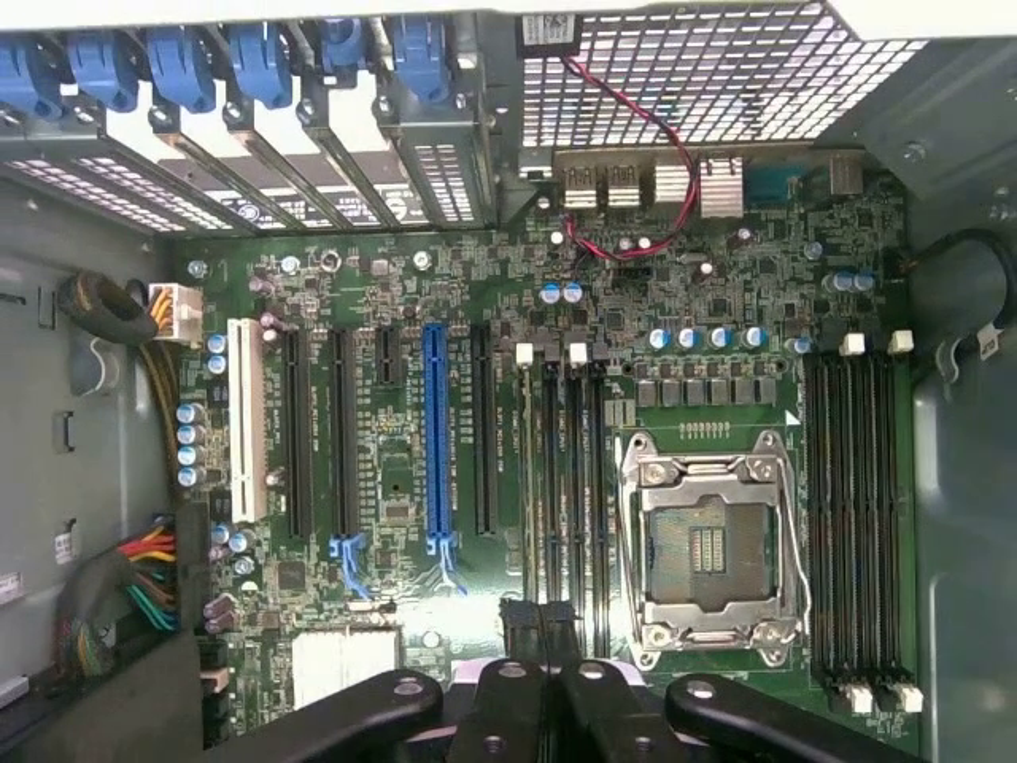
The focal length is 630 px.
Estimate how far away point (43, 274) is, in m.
0.210
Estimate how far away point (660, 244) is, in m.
0.268
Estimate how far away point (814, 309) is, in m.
0.272
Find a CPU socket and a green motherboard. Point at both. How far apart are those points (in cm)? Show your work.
CPU socket: pixel (715, 579), depth ≈ 26.9 cm
Green motherboard: pixel (358, 301), depth ≈ 27.6 cm
Offset across the image ≈ 19.7 cm
Depth offset = 27.6 - 26.9 = 0.7 cm
Straight-line distance = √(offset across the image² + depth offset²) = √(19.7² + 0.7²) = 19.7 cm
